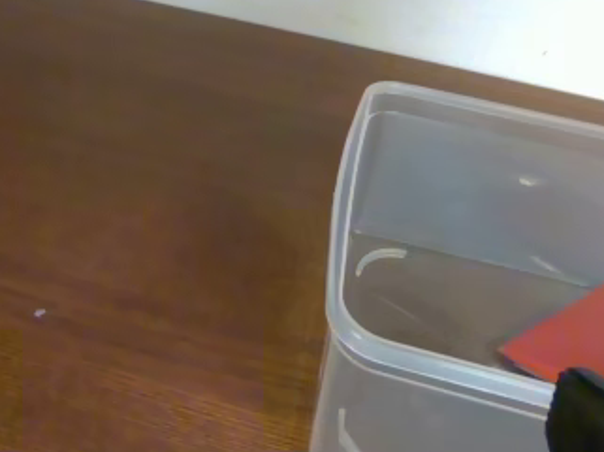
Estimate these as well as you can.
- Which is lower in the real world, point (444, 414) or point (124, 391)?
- Point (124, 391)
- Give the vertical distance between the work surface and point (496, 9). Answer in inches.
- Roughly 2.5 inches
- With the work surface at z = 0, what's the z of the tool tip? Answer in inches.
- Roughly 6.3 inches
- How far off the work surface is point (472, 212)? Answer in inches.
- Roughly 1.3 inches
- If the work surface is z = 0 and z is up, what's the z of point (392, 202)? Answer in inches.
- Roughly 1.1 inches
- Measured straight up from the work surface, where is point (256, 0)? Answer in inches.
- Roughly 1.0 inches
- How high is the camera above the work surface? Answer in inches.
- Roughly 9.6 inches
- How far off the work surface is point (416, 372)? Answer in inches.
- Roughly 3.0 inches
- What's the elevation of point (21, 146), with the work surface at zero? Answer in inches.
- Roughly 0.0 inches
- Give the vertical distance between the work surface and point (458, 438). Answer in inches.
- Roughly 1.6 inches
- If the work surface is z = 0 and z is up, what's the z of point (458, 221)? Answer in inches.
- Roughly 1.0 inches
